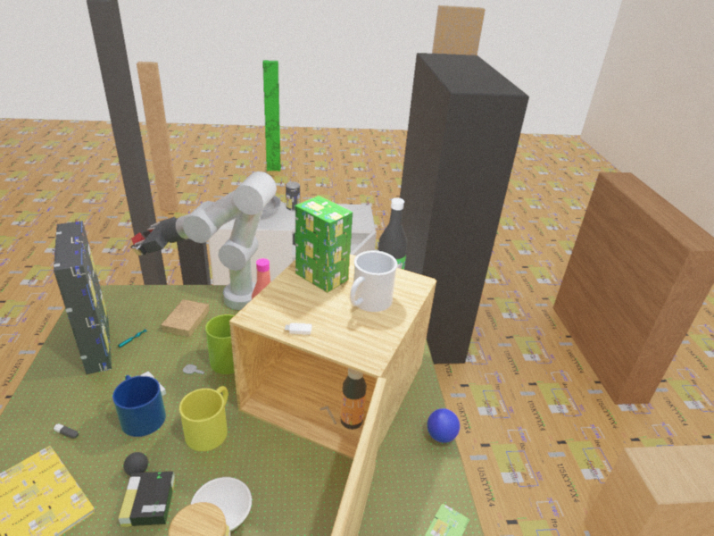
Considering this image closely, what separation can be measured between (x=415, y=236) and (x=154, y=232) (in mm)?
1336

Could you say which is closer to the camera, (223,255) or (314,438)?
(314,438)

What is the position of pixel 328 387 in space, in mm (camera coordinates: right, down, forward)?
(-63, 267, 1167)

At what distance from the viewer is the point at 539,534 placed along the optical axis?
1.907 meters

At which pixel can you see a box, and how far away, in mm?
(323,243), 1006 mm

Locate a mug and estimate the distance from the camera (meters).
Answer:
[203, 409], 1.065 meters

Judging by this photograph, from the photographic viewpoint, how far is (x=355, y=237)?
2.524 meters

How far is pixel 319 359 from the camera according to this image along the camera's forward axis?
1239 millimetres

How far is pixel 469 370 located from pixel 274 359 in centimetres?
161.8

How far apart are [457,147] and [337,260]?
3.650 ft

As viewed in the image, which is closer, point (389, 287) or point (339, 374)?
point (389, 287)

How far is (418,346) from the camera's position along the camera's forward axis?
44.97 inches

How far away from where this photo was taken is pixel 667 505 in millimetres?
1556

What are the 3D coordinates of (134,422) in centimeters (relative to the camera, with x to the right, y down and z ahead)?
(-43.2, 29.9, 101.1)

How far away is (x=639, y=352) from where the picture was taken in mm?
2278

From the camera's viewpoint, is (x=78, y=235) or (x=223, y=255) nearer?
(x=78, y=235)

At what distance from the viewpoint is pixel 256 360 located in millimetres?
1105

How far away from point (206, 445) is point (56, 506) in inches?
10.27

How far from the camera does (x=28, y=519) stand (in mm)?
875

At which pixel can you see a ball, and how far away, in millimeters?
(136, 463), 943 millimeters
